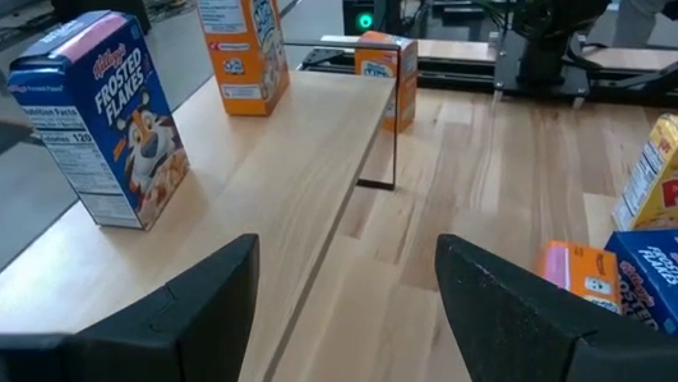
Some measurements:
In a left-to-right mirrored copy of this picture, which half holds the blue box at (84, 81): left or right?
right
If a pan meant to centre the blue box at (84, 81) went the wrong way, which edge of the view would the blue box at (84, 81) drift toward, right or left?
left
